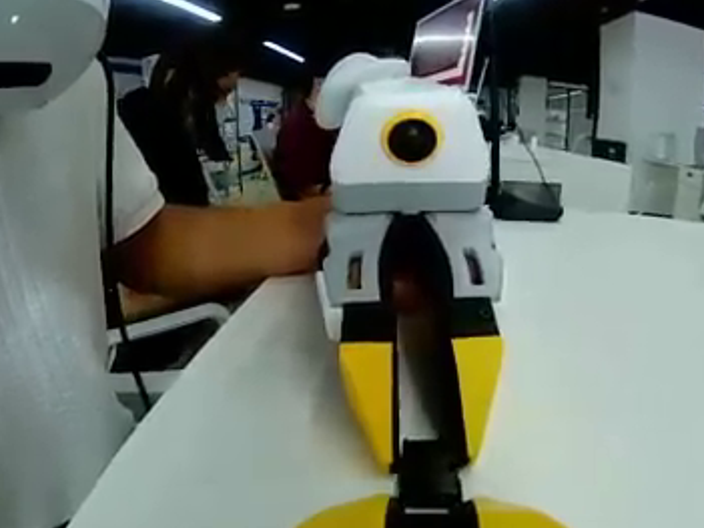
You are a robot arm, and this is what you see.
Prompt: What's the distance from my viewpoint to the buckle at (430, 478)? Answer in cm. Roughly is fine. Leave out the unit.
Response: 13

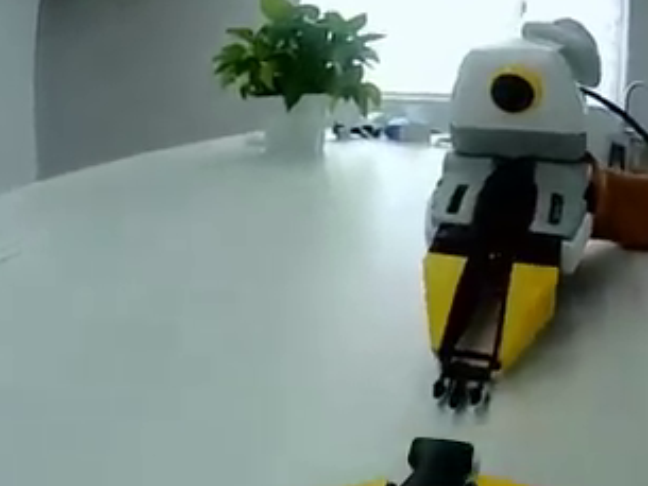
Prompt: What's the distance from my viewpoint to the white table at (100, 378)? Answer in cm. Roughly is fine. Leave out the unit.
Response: 19

